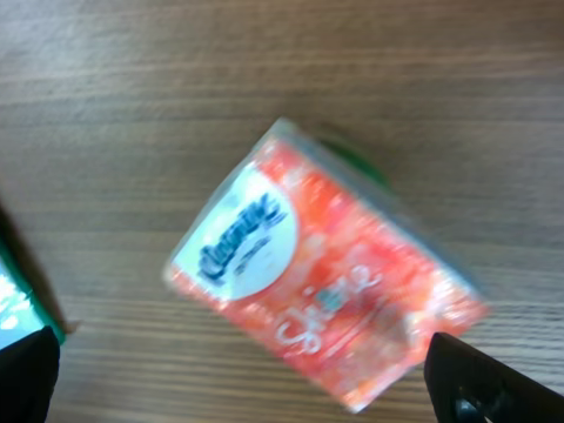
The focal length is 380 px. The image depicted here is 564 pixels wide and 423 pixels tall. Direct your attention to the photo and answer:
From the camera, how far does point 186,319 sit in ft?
0.783

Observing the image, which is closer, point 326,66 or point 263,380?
point 326,66

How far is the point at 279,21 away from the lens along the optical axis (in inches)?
7.15

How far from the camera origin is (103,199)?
0.705ft

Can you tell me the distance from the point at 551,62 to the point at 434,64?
0.050 m

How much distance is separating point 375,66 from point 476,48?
0.045 meters

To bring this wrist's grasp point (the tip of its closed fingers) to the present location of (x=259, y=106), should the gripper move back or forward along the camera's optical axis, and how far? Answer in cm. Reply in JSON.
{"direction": "forward", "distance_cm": 10.0}

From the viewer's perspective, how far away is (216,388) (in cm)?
25.5

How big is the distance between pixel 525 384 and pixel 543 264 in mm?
173

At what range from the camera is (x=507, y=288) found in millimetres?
221

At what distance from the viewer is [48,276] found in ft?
0.768

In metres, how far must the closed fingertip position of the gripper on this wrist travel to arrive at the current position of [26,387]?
0.048

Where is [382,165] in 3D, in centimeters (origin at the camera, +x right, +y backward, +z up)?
(5.1, -20.2, 2.4)

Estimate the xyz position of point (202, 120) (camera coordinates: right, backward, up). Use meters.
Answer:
(-0.042, -0.198, 0.048)

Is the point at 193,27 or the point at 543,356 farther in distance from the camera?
the point at 543,356

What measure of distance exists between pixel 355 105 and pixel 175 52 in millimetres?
94

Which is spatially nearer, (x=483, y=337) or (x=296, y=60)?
(x=296, y=60)

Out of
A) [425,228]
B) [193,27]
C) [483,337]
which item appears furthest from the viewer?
[483,337]

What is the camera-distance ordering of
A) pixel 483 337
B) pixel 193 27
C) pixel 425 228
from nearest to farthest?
pixel 193 27 → pixel 425 228 → pixel 483 337

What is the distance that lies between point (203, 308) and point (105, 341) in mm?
77

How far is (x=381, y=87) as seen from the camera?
0.622 ft

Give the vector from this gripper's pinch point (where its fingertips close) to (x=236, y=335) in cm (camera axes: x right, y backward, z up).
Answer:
(-1.9, -14.6, -4.4)

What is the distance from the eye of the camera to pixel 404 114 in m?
0.193

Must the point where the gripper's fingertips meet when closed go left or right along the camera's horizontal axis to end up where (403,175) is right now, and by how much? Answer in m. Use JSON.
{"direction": "right", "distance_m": 0.072}

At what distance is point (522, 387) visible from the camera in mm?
71

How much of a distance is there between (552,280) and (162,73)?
234mm

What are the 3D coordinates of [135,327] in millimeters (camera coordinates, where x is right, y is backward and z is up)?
(-97, -243, -77)
